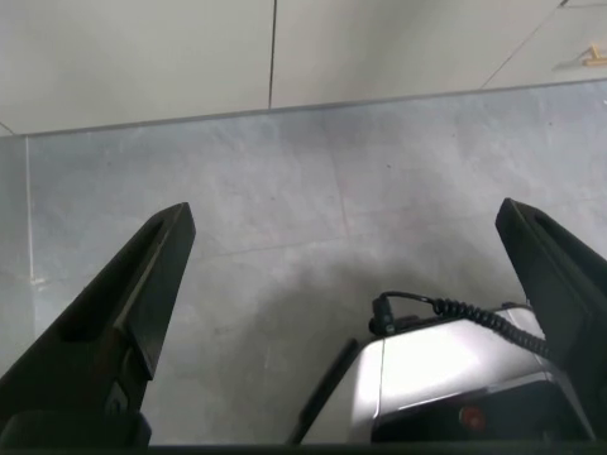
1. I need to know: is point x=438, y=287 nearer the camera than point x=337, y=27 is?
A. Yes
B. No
B.
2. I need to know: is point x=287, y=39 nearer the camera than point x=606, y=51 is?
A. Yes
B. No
A.
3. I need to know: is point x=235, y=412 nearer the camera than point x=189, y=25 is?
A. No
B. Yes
A.
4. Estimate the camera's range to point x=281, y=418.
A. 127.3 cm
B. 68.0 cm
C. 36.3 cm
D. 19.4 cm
B.
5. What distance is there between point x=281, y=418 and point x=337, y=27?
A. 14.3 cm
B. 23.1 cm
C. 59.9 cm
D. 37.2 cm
C.
